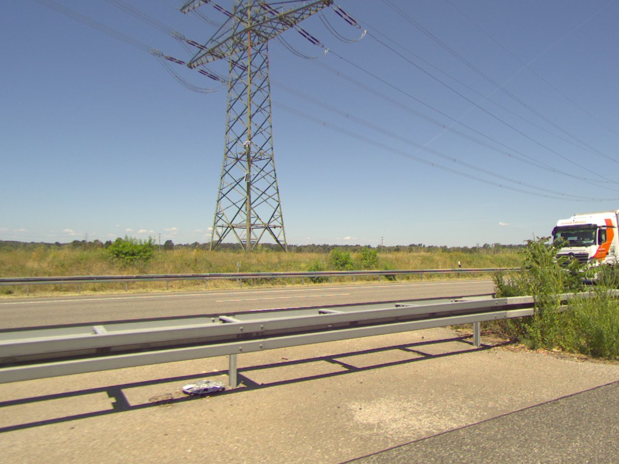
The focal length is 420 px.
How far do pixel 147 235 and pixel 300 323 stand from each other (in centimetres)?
2392

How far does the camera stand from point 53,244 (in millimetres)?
23761

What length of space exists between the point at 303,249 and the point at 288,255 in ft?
6.35

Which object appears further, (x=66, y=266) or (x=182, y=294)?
(x=66, y=266)

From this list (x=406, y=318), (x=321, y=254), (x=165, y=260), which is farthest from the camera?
(x=321, y=254)

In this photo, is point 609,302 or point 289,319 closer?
point 289,319

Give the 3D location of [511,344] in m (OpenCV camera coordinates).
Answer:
(3.08, 1.64, 6.37)

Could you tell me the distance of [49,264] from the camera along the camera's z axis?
22038 millimetres

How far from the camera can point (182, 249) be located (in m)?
26.7

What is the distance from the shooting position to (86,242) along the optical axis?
83.2 ft

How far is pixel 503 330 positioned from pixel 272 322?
178 inches

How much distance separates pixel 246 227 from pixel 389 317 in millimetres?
45427

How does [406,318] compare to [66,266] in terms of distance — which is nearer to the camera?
[406,318]

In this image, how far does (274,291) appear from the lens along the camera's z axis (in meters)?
17.5

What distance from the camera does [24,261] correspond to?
21.7 metres

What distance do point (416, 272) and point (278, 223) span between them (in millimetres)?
18993

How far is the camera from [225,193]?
47.0m

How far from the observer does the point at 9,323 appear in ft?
29.2

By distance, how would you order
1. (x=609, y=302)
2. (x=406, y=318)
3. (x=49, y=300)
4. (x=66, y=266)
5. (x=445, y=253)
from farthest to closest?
(x=445, y=253) → (x=66, y=266) → (x=49, y=300) → (x=609, y=302) → (x=406, y=318)

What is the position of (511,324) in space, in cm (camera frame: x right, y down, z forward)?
(337, 148, 698)

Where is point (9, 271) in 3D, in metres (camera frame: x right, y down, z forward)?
(-14.88, 1.87, 20.75)

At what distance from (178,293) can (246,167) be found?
33.8m

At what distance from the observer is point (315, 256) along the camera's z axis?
101 feet
